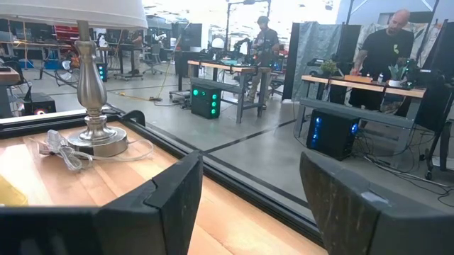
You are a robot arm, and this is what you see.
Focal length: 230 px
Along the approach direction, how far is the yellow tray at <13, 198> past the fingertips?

20.0 centimetres

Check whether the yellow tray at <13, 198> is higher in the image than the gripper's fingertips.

No

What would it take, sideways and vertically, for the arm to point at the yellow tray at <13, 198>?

Left 35.0 centimetres, down 17.4 centimetres

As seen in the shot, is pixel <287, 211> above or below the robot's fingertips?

Below

